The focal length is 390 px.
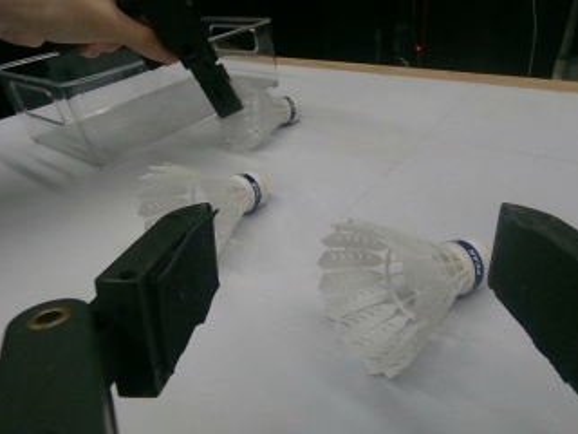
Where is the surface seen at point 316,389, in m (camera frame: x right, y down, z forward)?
(0.012, 0.071, 0.160)

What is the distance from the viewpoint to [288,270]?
0.222 m

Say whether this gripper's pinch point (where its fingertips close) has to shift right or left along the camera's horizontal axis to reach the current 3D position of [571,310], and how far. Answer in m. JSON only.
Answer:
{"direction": "right", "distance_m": 0.035}

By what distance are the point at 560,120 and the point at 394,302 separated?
26.2 centimetres

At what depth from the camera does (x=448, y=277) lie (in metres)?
0.159

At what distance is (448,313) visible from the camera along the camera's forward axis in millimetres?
180

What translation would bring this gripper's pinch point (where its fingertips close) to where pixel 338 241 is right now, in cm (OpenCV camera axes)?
(0.4, 0.5, 6.6)

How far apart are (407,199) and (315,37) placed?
1320mm

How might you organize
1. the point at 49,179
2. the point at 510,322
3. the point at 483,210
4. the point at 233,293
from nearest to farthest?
the point at 510,322
the point at 233,293
the point at 483,210
the point at 49,179

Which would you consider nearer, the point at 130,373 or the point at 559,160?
the point at 130,373

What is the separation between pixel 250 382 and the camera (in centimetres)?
16.9

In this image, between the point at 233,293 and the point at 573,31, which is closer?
the point at 233,293

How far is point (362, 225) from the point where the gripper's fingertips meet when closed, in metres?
0.057

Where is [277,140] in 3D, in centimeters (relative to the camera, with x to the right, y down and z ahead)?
(-1.0, -7.1, 36.5)

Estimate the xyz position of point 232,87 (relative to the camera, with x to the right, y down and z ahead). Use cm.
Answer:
(-4.8, -11.2, 34.4)

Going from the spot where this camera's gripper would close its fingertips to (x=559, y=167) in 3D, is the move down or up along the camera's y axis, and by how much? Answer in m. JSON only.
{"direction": "up", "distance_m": 0.042}

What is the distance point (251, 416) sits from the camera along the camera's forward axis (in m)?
0.156

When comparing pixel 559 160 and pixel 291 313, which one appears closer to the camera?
pixel 291 313

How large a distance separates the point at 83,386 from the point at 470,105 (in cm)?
40.1

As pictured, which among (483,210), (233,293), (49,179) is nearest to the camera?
(233,293)

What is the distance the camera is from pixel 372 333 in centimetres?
17.7

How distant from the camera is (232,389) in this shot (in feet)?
0.548

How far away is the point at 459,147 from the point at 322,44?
1266mm

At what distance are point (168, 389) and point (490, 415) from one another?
0.427ft

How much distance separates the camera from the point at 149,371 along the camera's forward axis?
0.070m

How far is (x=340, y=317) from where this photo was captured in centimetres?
18.7

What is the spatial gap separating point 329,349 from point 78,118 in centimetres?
28.5
